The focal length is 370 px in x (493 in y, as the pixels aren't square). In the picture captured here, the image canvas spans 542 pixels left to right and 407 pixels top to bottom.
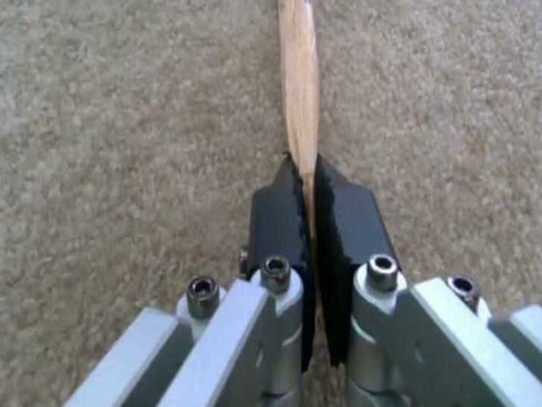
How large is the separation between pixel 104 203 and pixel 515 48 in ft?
0.651

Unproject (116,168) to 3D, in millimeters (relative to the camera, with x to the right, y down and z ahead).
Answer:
(-58, -10, 137)

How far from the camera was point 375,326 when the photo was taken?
85 mm

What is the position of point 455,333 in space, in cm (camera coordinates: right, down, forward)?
(3.2, 1.7, 6.4)

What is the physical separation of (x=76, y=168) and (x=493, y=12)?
0.213 meters

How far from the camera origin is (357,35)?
179 mm

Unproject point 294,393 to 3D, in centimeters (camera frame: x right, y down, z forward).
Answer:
(0.6, 3.5, 9.2)

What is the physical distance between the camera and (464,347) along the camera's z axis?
0.204 ft

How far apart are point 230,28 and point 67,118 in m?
0.078

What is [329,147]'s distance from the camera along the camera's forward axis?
5.75 inches

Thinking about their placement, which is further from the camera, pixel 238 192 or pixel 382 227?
pixel 238 192

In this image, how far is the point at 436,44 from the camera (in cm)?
18.0

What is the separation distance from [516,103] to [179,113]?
150 millimetres

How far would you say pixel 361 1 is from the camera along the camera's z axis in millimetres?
192

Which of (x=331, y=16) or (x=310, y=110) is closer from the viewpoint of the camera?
(x=310, y=110)

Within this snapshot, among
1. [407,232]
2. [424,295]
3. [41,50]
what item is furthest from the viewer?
[41,50]

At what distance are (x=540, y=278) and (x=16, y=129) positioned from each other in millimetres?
196

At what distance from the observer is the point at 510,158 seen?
0.491 ft

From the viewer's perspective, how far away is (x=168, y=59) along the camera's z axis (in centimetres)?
16.4

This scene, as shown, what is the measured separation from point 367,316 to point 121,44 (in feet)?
0.465

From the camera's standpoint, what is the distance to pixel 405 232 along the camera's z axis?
0.428ft

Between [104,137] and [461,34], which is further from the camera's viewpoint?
[461,34]

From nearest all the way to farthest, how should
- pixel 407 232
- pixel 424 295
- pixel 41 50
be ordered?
pixel 424 295 < pixel 407 232 < pixel 41 50
